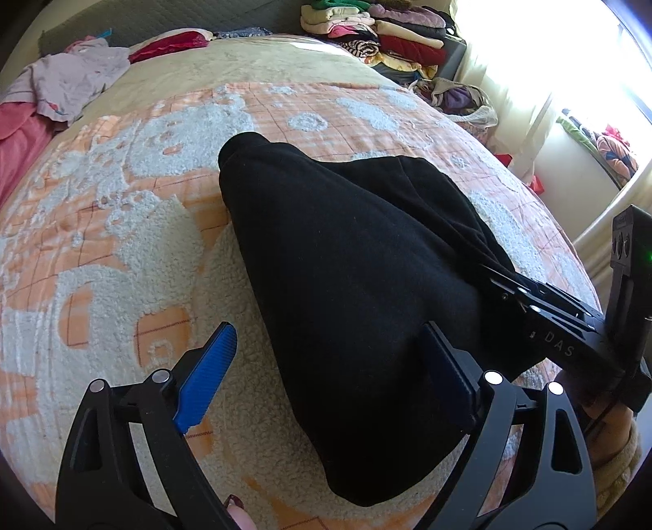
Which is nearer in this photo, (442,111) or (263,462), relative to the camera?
(263,462)

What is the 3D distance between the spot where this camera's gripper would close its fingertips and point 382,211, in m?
0.077

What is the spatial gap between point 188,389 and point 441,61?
1.940 m

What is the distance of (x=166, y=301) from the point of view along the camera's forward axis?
0.153 meters

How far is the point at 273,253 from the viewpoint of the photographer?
128 millimetres

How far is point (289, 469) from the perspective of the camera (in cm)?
10.6

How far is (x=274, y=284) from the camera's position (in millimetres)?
122

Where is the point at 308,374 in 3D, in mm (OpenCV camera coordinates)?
(-7, 49, 100)

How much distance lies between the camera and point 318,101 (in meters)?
0.396

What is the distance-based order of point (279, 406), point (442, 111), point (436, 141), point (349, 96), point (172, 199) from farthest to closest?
point (442, 111) → point (349, 96) → point (436, 141) → point (172, 199) → point (279, 406)

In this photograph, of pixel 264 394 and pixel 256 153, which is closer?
pixel 264 394

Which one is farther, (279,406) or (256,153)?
(256,153)

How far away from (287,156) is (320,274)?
0.099 m

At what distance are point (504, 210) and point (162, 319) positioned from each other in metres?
0.416

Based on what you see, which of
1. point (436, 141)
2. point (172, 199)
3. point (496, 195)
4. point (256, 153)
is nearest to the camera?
point (256, 153)

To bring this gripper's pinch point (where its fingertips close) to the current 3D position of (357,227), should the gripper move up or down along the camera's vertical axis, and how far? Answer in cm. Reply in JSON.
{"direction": "up", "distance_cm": 5.3}

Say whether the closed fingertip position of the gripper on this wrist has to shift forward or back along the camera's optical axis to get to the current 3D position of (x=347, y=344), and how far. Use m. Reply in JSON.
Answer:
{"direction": "back", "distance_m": 0.028}

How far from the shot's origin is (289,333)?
0.360 ft

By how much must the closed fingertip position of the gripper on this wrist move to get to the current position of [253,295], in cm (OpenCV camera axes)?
(-5.0, -1.0, 3.8)

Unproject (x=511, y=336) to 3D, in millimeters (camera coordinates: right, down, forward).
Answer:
(108, 44, 112)

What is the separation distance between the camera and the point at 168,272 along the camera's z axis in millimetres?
165

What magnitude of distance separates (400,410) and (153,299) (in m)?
0.173

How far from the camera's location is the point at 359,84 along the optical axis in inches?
19.96

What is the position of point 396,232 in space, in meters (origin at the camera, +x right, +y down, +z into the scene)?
(0.041, -0.016, 0.141)

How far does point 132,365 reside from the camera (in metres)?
0.121

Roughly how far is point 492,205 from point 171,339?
39.2 cm

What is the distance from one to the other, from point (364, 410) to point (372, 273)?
0.065m
